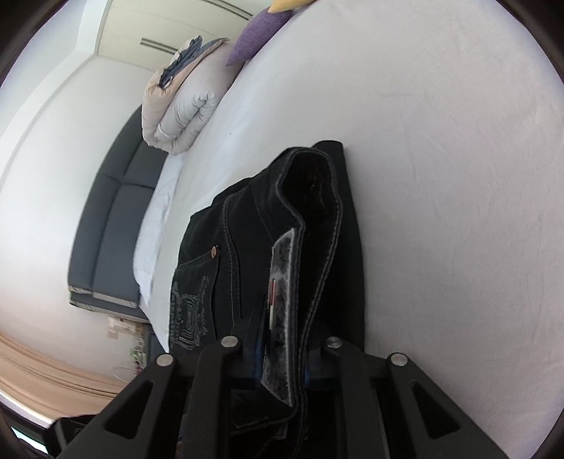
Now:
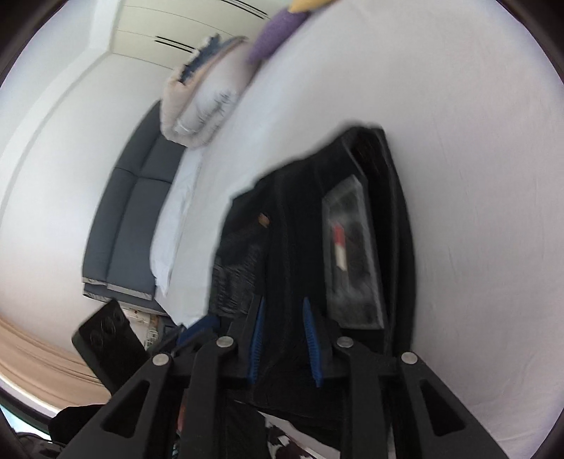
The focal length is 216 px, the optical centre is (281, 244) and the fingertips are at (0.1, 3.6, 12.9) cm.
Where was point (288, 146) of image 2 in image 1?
[254, 159]
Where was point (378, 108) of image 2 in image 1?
[344, 115]
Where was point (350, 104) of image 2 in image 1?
[319, 111]
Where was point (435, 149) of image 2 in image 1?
[403, 163]
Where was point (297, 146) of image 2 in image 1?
[261, 160]
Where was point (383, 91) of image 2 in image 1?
[352, 94]
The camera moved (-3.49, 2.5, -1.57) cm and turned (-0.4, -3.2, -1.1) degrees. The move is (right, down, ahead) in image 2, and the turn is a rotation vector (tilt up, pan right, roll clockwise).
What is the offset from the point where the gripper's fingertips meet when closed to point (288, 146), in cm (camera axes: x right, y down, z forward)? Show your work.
Match in image 1: (254, 159)
Lens distortion: too large to triangulate
Depth by eye ≈ 31.1 cm
Right of the camera ≈ 1.0 cm
Down from the camera ≈ -15.1 cm
From the fingertips = (right, down, depth) - fingertips = (1.0, -15.1, 31.1) - (0.1, 3.6, 12.9) = (0.9, -18.7, 18.2) cm
Between the fingers? no
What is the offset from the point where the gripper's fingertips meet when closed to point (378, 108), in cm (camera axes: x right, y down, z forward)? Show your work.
Match in image 1: (344, 115)
Lens distortion: too large to triangulate
Depth by eye ≈ 18.1 cm
Right of the camera ≈ 10.4 cm
Down from the camera ≈ -14.5 cm
From the fingertips = (right, down, depth) - fingertips = (10.4, -14.5, 18.1) - (0.1, 3.6, 12.9) = (10.3, -18.1, 5.2) cm
Between the fingers? no
